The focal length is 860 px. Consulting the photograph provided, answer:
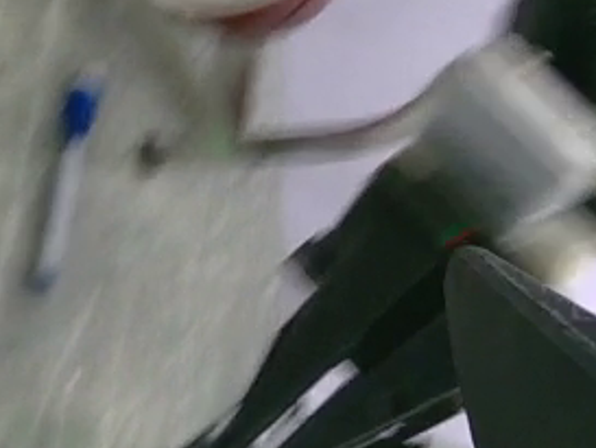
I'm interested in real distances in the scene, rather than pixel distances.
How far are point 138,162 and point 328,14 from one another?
16.86 inches

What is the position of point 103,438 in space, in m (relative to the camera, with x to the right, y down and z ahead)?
(-0.103, 0.112, 0.453)

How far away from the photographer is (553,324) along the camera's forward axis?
107 millimetres

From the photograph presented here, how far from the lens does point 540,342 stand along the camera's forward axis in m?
0.107

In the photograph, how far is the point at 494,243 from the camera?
24.1 cm

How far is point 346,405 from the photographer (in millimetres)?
261

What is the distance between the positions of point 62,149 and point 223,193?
9.88 inches

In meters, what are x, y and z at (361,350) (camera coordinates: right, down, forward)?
(0.018, 0.037, 0.261)

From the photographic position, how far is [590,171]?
190 mm

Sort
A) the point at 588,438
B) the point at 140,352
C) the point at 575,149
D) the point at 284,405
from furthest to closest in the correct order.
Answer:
the point at 140,352 > the point at 284,405 > the point at 575,149 > the point at 588,438

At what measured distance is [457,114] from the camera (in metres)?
0.195

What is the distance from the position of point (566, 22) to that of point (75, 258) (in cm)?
26.4

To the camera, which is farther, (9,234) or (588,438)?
(9,234)

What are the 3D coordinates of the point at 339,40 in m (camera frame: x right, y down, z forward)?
(0.041, -0.187, 0.863)

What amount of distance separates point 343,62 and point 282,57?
6.2cm

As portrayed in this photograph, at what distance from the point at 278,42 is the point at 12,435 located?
54.7 cm

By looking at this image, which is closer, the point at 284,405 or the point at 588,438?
the point at 588,438

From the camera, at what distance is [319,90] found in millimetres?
869

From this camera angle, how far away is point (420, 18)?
844mm

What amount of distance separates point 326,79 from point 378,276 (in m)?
0.642

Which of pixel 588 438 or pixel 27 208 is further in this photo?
pixel 27 208

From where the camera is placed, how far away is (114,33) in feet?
1.527

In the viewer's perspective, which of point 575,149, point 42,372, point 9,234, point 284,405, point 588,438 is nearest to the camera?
point 588,438
